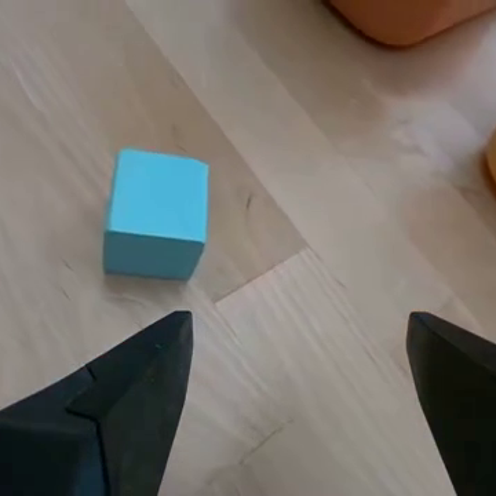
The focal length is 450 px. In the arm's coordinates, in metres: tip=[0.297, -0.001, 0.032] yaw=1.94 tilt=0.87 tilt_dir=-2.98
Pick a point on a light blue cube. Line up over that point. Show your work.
Light blue cube: pixel (159, 201)
Where the gripper would land: (255, 370)
Offset right in the image ≈ -0.038 m
Offset up in the image ≈ 0.041 m
Image right, in the arm's axes = (cos(yaw), sin(yaw)) = (cos(1.94), sin(1.94)) = (-0.361, 0.933)
Image up, in the arm's axes = (-sin(yaw), cos(yaw)) = (-0.933, -0.361)
Move = offset right * image right + offset up * image up = -0.038 * (-0.361, 0.933) + 0.041 * (-0.933, -0.361) = (-0.025, -0.050) m
Goal = tip + move = (0.297, -0.001) + (-0.025, -0.050) = (0.272, -0.051) m
Length of the move = sqrt((-0.025)^2 + (-0.050)^2) = 0.056 m
Lined up already (within 0.02 m)? 0.056 >= 0.02, so no
